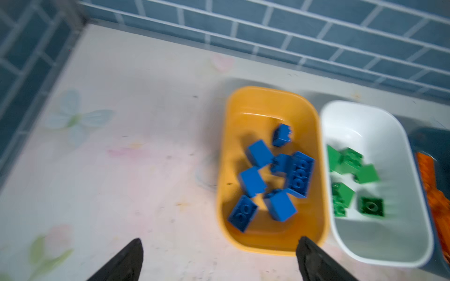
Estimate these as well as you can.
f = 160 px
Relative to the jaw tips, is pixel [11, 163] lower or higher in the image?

higher

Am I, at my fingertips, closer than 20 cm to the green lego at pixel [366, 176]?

no

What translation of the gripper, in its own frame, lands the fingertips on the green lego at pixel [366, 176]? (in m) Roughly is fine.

0.28 m right / 0.08 m down / 0.18 m forward

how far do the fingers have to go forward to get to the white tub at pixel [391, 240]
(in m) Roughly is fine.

approximately 0.11 m

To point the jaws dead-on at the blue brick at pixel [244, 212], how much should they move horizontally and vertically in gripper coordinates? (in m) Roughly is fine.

0.04 m right / 0.11 m down

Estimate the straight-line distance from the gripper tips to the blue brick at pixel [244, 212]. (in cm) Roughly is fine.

approximately 17 cm

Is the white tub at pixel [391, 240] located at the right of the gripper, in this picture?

yes

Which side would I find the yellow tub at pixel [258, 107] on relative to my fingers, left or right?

right

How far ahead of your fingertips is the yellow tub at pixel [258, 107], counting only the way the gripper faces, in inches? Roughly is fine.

approximately 10 in

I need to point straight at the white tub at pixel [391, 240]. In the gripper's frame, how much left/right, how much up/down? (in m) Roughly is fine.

0.29 m right / 0.15 m down

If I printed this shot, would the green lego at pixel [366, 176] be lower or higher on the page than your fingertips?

higher

